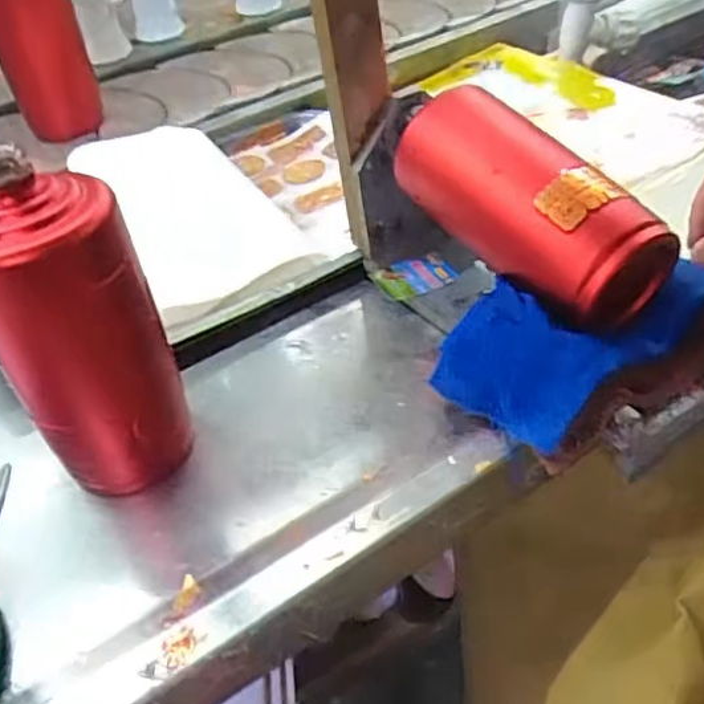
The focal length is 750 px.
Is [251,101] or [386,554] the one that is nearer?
[386,554]

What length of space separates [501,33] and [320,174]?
33.9cm

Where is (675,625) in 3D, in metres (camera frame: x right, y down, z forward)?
(0.174, 0.147, 0.407)

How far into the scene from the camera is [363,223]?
53.3 centimetres

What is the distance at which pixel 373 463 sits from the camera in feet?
1.431

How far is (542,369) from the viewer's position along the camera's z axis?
1.297 feet

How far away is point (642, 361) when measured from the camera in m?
0.405

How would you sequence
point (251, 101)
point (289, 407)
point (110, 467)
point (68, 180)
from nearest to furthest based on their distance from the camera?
point (68, 180), point (110, 467), point (289, 407), point (251, 101)

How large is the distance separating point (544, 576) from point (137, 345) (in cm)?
30.5

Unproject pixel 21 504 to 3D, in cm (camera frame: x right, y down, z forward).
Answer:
(-26.2, 12.1, 61.0)

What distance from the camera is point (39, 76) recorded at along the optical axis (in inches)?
30.33

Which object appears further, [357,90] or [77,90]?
[77,90]

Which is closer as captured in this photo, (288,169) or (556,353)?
(556,353)

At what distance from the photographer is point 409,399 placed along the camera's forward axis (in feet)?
1.545

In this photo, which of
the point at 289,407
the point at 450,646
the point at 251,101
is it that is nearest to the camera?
the point at 289,407

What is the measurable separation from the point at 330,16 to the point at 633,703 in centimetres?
42.3

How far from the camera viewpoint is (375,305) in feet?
1.781

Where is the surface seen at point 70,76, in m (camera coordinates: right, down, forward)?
(-0.289, -0.284, 0.771)

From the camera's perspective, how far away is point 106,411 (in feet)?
1.309

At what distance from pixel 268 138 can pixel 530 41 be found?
1.197 ft

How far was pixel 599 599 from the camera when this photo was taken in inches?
19.11

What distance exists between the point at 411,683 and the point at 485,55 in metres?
0.820

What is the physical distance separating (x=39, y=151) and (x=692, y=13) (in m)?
0.833
